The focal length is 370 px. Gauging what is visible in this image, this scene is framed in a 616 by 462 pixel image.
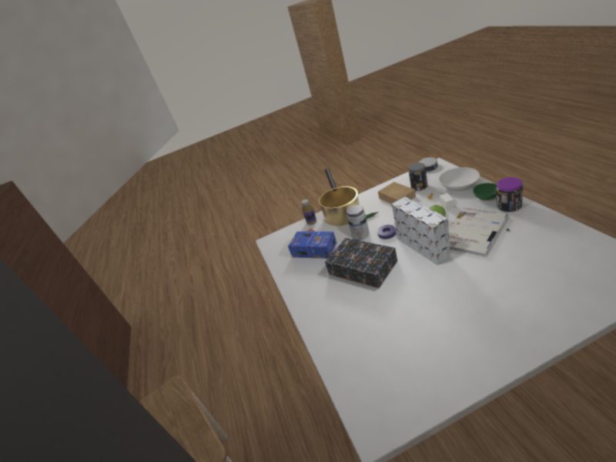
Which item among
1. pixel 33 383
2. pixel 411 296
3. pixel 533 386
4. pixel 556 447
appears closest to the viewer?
pixel 33 383

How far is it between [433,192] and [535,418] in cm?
94.3

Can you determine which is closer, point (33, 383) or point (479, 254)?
point (33, 383)

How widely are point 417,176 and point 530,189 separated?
135.1 centimetres

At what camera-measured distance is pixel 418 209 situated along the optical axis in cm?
125.4

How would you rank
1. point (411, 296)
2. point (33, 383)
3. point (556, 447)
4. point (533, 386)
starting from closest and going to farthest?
point (33, 383) → point (411, 296) → point (556, 447) → point (533, 386)

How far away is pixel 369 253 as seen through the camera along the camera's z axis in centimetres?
129.6

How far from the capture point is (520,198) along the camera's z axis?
1.334 m

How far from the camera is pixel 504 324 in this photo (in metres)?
1.005

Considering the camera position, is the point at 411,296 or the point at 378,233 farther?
the point at 378,233

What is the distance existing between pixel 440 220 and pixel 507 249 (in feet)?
0.841

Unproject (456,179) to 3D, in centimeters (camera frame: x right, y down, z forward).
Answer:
(65.0, -22.3, 162.6)

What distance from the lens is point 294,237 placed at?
1.512 meters

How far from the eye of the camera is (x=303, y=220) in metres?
1.711

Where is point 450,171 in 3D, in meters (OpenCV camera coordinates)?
(0.629, -0.263, 1.642)

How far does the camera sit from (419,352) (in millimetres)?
1009

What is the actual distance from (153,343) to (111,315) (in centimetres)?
30.6

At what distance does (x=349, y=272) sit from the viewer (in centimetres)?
128.3

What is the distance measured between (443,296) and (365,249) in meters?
0.310

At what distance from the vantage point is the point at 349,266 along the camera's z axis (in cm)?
127.4

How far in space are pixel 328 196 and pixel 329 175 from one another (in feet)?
0.424

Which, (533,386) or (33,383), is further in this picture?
(533,386)

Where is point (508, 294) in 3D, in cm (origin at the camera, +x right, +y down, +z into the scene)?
(58.1, 18.4, 107.9)
